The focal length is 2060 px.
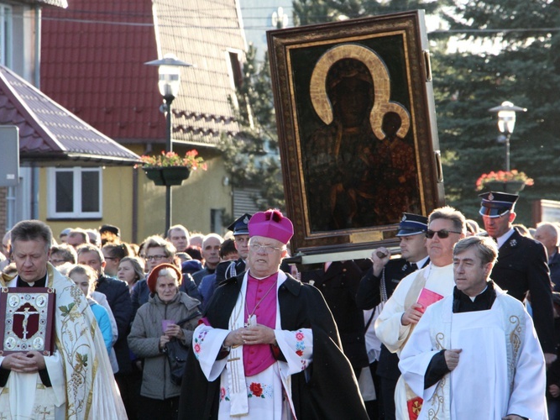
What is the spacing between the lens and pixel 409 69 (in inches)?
628

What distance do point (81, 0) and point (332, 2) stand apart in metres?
12.9

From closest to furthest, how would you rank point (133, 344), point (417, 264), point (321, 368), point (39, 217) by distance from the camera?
point (321, 368)
point (417, 264)
point (133, 344)
point (39, 217)

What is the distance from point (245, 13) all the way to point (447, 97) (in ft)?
45.1

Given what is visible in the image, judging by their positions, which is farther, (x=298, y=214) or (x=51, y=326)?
(x=298, y=214)

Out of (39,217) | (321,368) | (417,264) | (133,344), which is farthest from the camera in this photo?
(39,217)

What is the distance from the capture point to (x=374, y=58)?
16.2 m

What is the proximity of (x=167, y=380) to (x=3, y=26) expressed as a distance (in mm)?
25987

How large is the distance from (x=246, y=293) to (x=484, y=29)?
49.3 metres

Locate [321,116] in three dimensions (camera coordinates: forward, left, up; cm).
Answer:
(1668, -33, 76)

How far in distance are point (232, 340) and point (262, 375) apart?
13.9 inches

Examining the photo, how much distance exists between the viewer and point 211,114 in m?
58.6

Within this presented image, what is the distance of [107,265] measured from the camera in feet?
69.8

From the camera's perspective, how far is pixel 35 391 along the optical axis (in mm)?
12968

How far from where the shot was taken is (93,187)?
5520cm

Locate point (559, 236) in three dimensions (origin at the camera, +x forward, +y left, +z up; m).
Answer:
(23.42, -3.18, -0.30)

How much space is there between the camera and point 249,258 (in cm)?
1281

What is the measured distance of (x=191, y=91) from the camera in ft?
186

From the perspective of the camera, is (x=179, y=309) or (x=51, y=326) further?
(x=179, y=309)

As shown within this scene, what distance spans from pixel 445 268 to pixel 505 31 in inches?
1921

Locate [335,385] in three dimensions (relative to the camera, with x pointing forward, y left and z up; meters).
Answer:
(12.56, -0.34, -1.07)

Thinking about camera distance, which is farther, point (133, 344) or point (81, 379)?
point (133, 344)

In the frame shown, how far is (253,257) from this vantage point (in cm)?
1276
